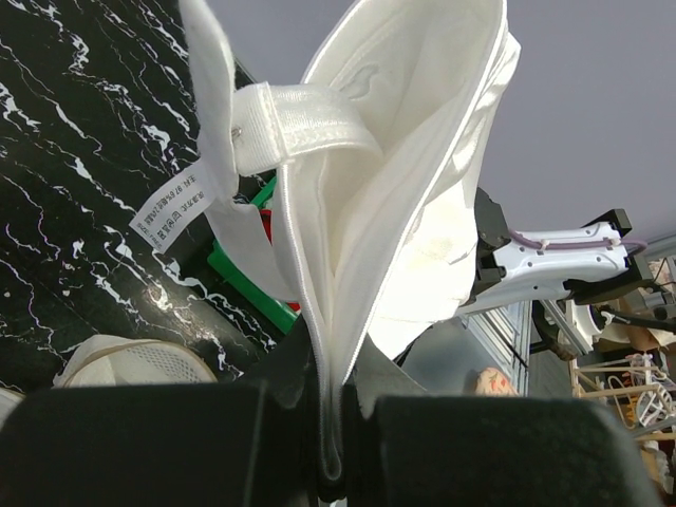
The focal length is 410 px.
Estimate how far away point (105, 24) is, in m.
0.585
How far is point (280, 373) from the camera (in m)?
0.075
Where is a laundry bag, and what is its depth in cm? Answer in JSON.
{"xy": [107, 359], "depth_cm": 37.6}
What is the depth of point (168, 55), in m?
0.644
